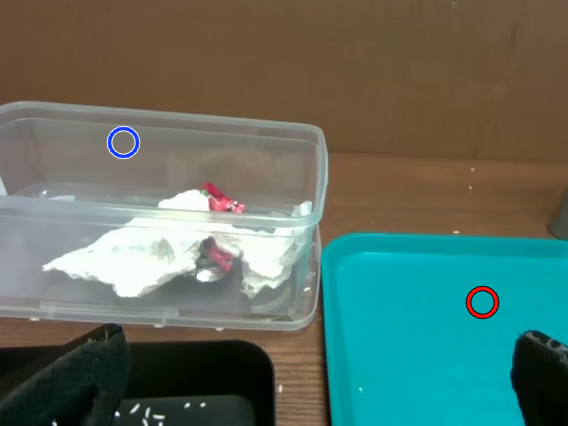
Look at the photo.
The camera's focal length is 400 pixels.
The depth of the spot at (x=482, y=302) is 35 cm.
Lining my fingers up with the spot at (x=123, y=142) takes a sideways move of 21 cm left.
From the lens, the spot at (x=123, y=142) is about 41 cm away.
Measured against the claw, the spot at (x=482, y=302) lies right.
